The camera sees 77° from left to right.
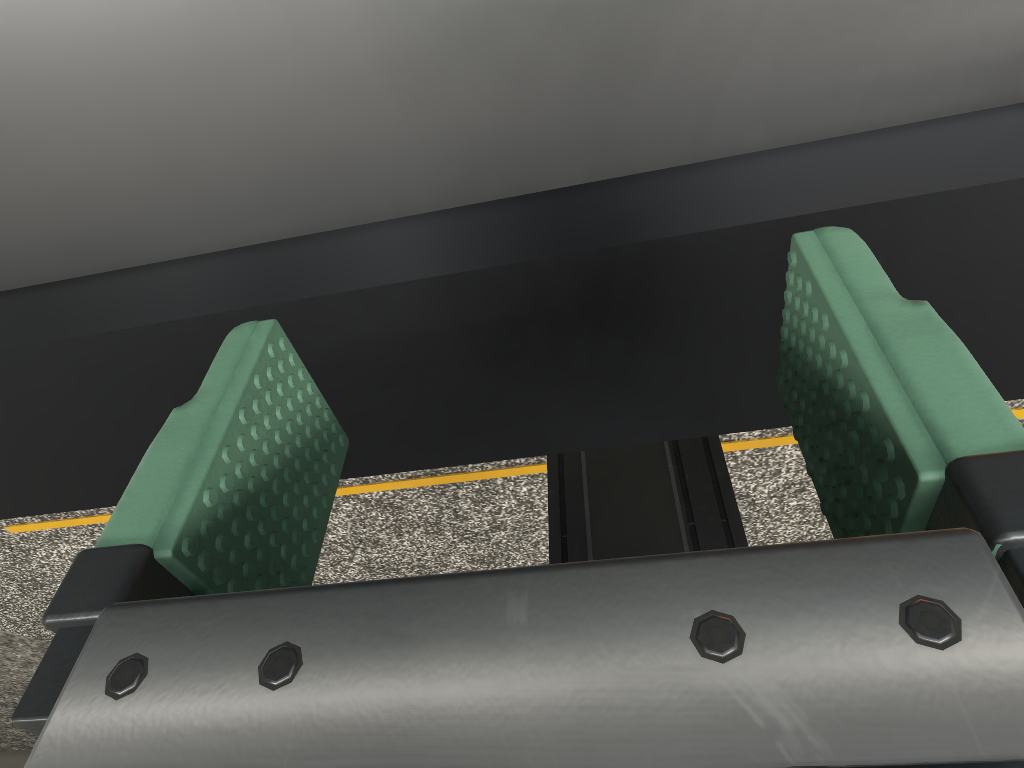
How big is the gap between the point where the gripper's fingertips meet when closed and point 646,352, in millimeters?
94

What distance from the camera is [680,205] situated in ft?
0.640

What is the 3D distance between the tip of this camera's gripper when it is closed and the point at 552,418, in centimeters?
11.0

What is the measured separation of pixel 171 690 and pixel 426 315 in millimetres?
150

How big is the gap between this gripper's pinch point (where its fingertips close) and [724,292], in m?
0.092

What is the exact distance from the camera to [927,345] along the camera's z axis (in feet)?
0.280

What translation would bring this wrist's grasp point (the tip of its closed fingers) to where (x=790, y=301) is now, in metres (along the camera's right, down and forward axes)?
(0.045, -0.008, -0.016)

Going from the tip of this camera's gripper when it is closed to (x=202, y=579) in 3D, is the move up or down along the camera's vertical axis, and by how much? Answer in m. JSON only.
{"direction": "down", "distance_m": 0.035}

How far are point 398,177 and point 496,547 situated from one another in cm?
178.6

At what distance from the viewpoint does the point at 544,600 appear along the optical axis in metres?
0.065

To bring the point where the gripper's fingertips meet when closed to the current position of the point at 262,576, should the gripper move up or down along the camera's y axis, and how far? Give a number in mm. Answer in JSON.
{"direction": "down", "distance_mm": 39}

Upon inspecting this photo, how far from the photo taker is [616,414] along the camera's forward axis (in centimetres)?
23.7

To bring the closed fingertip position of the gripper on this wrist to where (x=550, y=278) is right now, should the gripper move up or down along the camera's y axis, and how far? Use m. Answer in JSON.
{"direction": "up", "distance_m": 0.025}

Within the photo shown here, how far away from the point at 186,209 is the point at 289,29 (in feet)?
0.251

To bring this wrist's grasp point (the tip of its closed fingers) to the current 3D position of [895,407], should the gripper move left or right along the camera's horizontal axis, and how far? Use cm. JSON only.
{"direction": "right", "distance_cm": 4.3}

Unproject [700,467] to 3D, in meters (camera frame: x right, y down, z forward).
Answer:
(0.263, 0.117, 0.906)

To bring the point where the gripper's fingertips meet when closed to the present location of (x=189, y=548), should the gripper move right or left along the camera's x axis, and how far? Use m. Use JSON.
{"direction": "left", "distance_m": 0.051}

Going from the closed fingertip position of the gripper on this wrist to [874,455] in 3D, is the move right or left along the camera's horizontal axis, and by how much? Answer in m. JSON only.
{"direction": "right", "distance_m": 0.043}

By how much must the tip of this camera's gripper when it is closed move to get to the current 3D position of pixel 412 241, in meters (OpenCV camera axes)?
(-0.038, -0.040, 0.082)

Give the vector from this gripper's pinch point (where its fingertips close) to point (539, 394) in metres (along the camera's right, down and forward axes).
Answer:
(0.005, 0.010, 0.100)
